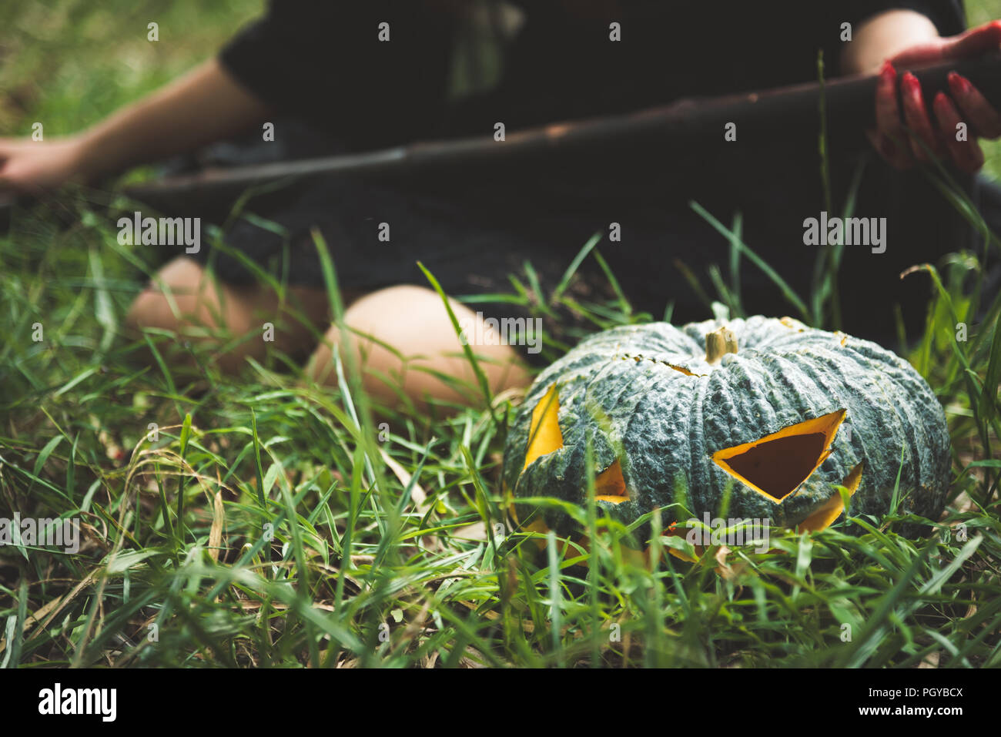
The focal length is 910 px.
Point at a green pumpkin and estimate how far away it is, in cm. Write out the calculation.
Location: (729, 427)
Edges: (513, 424), (945, 427)
Size in pixels = sqrt((945 - 513)^2 + (427 - 424)^2) = 432 px
Physical size: about 21.5 cm
Distance = focal length * physical size / size in pixels = 910 * 21.5 / 432 = 45.3 cm
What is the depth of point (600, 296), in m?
0.653
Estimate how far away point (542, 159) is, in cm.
65.5
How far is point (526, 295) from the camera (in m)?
0.615
